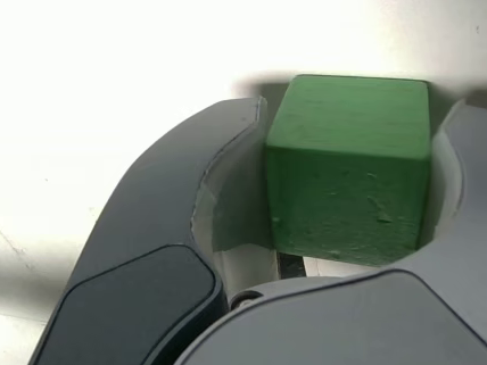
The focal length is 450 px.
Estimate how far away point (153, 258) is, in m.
0.073
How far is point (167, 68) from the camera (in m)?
0.154
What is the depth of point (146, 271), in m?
0.071
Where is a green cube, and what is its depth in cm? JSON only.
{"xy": [347, 154], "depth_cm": 10.3}
